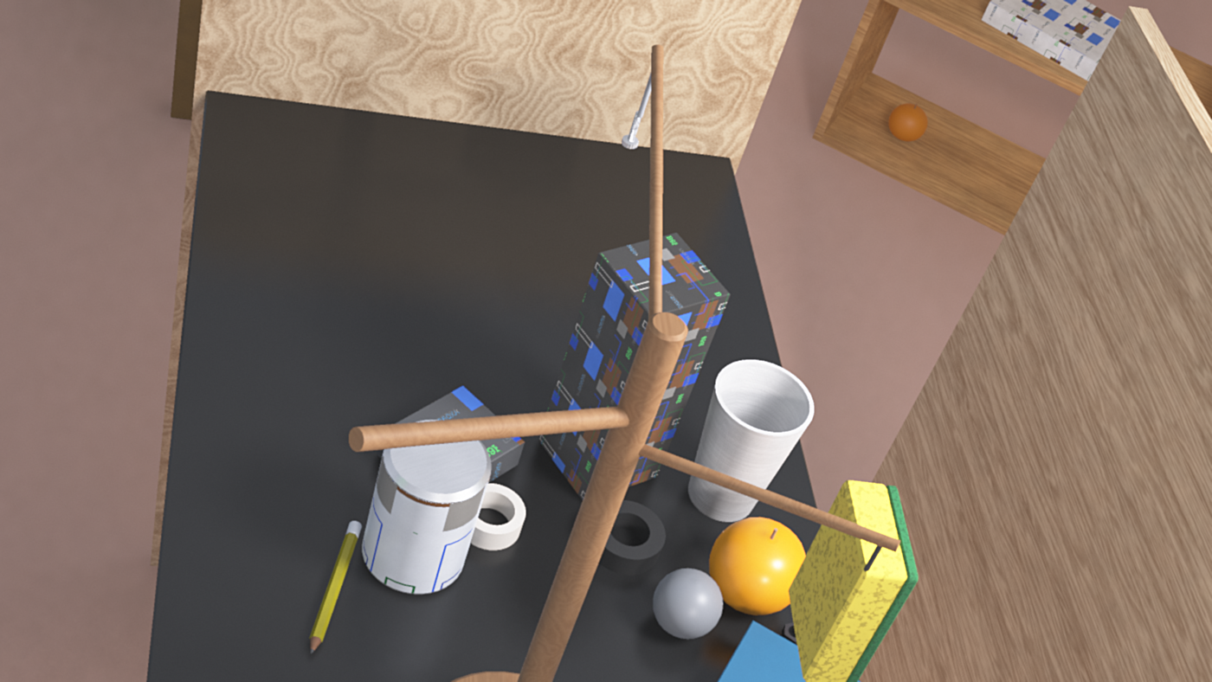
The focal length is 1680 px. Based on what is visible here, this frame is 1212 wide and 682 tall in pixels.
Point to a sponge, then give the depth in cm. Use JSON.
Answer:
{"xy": [848, 594], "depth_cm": 88.0}

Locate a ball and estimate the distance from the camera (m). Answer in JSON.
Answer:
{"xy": [687, 603], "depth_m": 1.184}

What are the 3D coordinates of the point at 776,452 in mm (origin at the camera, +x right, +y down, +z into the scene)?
(126, 82, 1242)

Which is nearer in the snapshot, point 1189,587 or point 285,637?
point 285,637

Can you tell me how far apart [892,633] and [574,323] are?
2.445ft

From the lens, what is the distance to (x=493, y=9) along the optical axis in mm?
1499

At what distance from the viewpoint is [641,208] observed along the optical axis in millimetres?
1561

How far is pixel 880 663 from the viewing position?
6.544ft

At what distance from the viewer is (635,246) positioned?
3.934 feet

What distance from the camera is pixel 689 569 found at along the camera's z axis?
120.5cm

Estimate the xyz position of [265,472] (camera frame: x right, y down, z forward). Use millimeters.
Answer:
(-250, 97, 1232)

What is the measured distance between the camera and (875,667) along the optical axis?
2008mm

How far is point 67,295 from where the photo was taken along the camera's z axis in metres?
2.283

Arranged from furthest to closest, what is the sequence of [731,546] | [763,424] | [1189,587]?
[1189,587] > [763,424] > [731,546]

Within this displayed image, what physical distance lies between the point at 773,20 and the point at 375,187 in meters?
0.395

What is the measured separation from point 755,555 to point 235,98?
0.666 meters

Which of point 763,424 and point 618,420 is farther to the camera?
point 763,424

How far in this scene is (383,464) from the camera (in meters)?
1.128

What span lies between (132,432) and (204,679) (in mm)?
1105
